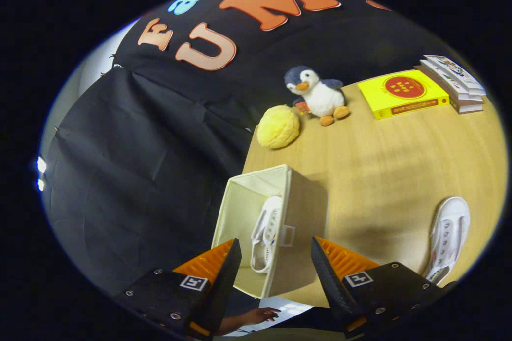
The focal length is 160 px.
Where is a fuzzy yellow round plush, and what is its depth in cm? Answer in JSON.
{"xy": [279, 124], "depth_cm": 48.5}
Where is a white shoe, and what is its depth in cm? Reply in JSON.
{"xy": [264, 233], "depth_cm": 38.7}
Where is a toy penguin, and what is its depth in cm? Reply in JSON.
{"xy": [320, 92], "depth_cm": 39.8}
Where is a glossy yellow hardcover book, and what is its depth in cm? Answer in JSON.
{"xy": [391, 96], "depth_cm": 30.1}
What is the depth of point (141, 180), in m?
0.693
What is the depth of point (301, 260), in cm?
24.5
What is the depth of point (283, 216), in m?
0.229
